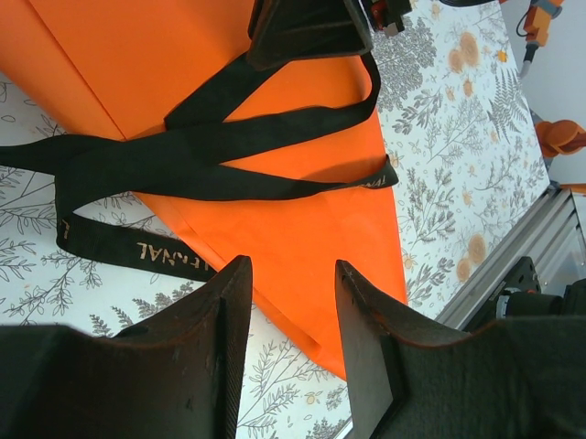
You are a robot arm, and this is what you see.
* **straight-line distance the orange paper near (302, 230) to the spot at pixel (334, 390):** 6.3 inches
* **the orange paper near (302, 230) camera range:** 10.2 inches
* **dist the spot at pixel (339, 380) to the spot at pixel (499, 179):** 14.4 inches
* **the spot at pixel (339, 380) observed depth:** 12.7 inches
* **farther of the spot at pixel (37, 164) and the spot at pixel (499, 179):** The spot at pixel (499, 179)
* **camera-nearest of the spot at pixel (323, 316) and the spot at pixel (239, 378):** The spot at pixel (239, 378)
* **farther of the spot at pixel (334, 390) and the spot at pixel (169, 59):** The spot at pixel (334, 390)
